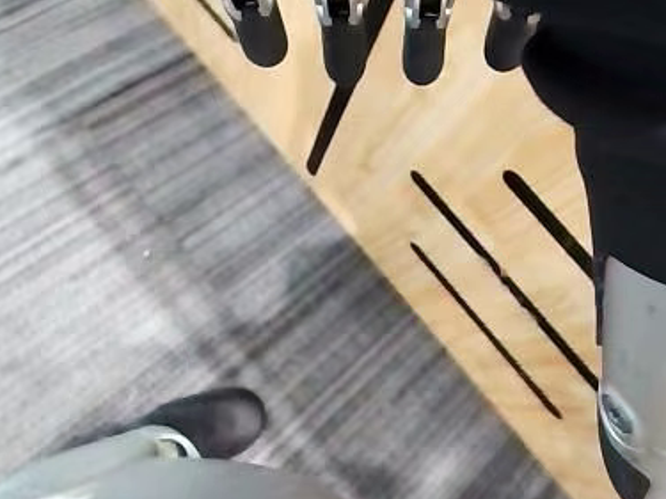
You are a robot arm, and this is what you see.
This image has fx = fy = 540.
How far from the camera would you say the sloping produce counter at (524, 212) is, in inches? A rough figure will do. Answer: 12 inches
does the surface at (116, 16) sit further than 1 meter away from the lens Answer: no
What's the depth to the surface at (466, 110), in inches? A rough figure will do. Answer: 11 inches
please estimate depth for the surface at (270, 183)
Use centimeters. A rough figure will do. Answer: 65 centimeters
